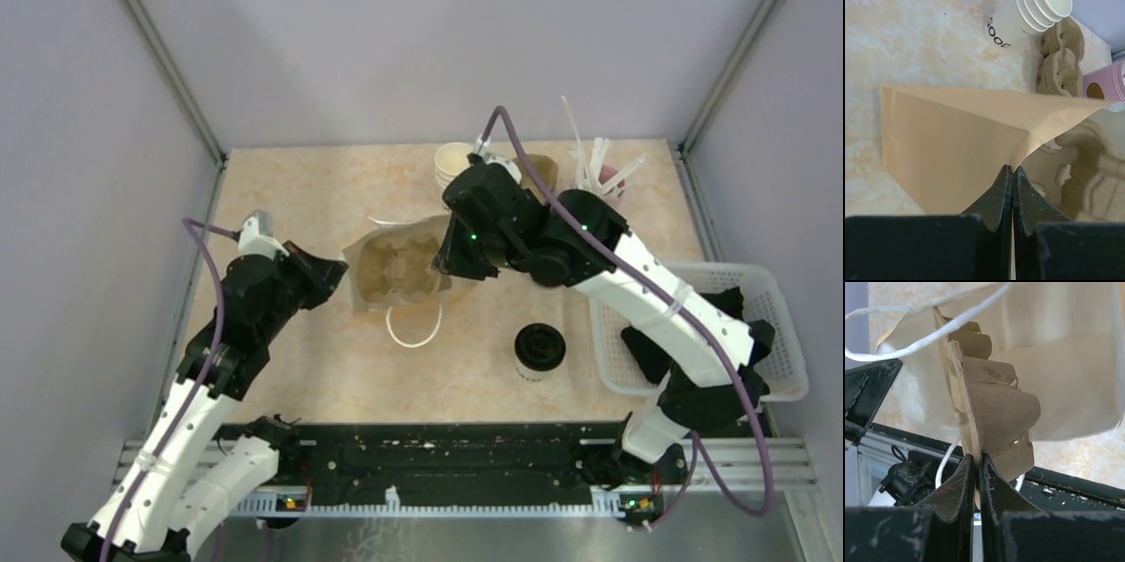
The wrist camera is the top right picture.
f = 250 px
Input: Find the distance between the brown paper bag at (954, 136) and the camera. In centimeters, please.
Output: 19.2 cm from the camera.
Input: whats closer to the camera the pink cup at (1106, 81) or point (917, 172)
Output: It's point (917, 172).
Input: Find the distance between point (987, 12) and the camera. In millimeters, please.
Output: Around 526 mm.
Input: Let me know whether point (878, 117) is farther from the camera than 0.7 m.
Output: No.
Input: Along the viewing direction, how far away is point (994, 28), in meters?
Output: Its depth is about 0.485 m.
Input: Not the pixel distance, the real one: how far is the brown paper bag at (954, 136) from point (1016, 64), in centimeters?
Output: Estimated: 40.7 cm.
